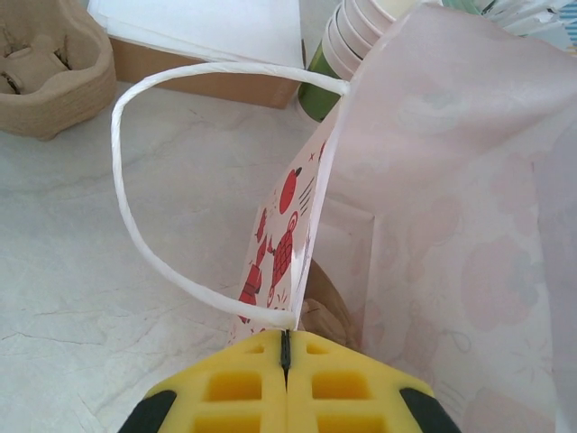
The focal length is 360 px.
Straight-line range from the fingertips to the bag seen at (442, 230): 21.4cm.
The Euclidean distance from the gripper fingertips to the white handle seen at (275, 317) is 1.3cm.
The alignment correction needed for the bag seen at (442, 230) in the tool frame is 12.0cm right and 5.4cm down.
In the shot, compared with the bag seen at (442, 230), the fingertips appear lower.
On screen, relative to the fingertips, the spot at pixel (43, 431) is lower.
